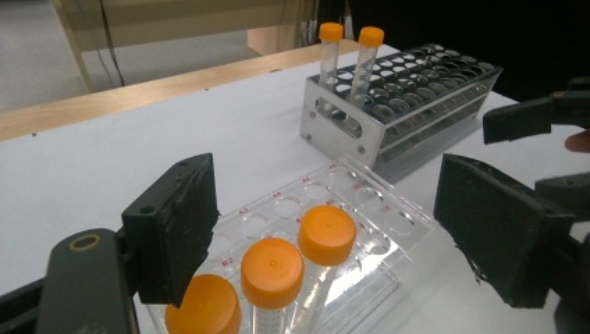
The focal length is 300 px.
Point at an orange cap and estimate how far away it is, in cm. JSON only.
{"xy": [273, 260], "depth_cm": 9.8}
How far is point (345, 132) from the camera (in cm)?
29.5
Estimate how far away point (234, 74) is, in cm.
51.0
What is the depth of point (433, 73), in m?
0.35
